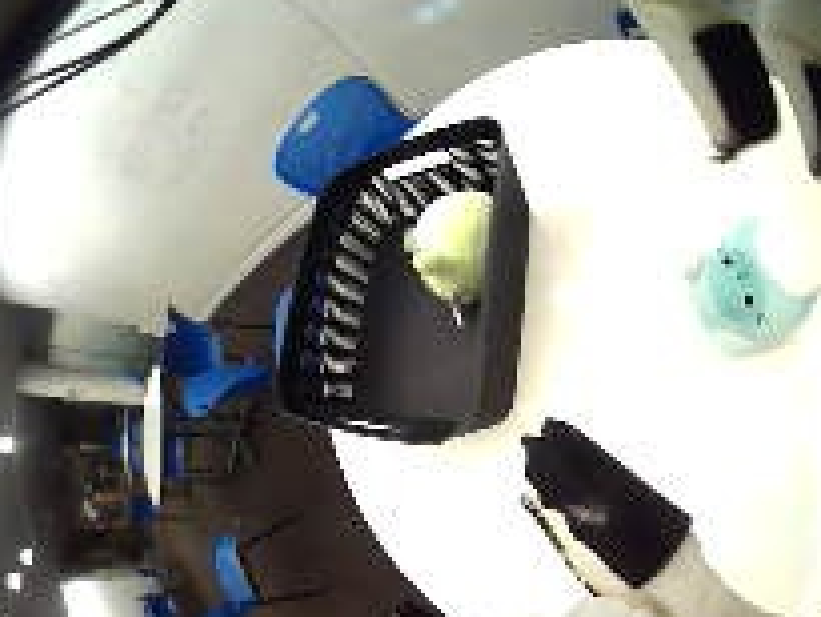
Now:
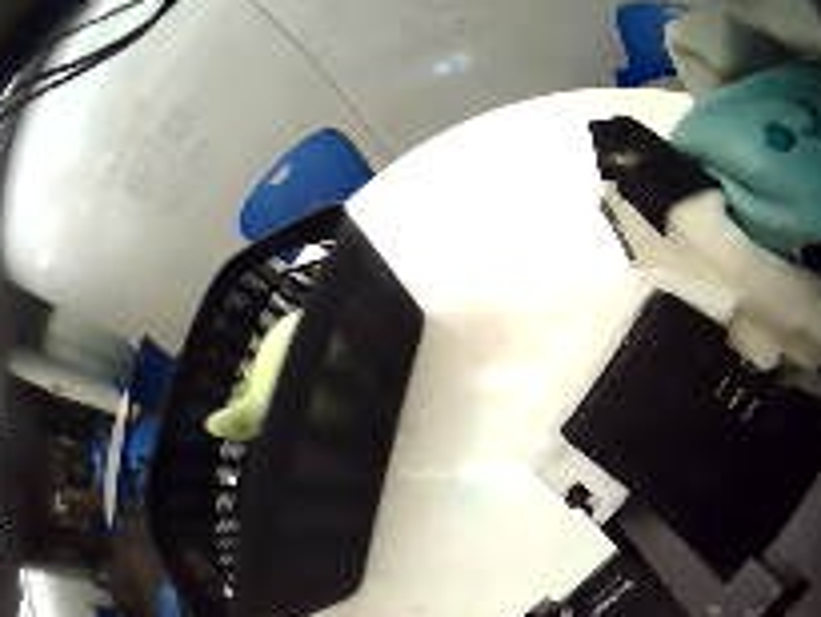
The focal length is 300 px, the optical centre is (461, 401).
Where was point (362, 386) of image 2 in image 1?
[514, 243]
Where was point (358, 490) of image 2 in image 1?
[513, 321]
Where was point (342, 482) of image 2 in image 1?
[509, 309]
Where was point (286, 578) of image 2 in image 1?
[491, 371]
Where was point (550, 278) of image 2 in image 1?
[620, 179]
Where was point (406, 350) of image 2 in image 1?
[525, 228]
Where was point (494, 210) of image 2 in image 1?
[564, 134]
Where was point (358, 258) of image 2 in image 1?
[508, 155]
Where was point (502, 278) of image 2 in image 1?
[584, 179]
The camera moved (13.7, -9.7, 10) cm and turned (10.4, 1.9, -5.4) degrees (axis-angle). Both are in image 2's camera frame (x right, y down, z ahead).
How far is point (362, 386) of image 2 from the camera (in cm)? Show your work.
Same point in image 1: (514, 243)
Lens distortion: too large to triangulate
Estimated depth ~ 22.6 cm
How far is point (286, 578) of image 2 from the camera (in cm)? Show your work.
Same point in image 1: (491, 371)
Lens distortion: too large to triangulate
Estimated depth ~ 16.7 cm
